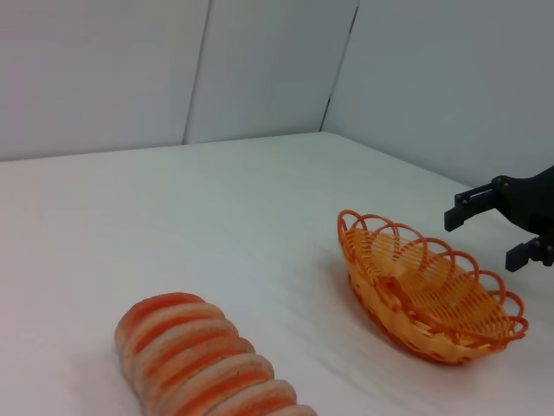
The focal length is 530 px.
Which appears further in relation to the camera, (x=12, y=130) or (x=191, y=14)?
(x=191, y=14)

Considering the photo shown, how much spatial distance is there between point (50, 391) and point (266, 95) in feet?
1.93

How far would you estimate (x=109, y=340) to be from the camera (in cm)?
29.9

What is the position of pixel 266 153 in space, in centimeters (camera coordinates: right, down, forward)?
(-0.7, -7.9, 73.2)

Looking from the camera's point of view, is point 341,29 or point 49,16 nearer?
point 49,16

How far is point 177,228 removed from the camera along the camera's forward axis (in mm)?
448

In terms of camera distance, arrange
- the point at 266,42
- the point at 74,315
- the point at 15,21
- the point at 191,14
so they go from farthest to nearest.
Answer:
the point at 266,42 → the point at 191,14 → the point at 15,21 → the point at 74,315

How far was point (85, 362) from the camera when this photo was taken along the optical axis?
0.28 m

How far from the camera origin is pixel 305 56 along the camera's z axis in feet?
2.69

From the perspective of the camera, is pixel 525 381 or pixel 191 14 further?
pixel 191 14

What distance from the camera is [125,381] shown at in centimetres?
27.2

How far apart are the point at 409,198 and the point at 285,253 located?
314 millimetres

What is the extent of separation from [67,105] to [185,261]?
0.22 meters

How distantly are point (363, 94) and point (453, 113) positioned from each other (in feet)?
0.52

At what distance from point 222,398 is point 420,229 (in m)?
0.43

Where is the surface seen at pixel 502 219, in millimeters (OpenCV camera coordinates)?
(316, 13, 728)

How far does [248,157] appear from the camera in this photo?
0.70 meters

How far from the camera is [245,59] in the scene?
70.2cm

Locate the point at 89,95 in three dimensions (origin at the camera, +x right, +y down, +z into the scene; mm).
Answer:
(-179, -113, 524)

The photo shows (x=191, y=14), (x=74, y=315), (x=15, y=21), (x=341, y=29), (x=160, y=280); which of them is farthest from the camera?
(x=341, y=29)

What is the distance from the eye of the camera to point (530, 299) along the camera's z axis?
19.86 inches

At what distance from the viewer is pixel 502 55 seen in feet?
2.62

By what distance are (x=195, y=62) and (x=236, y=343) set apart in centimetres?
44.6
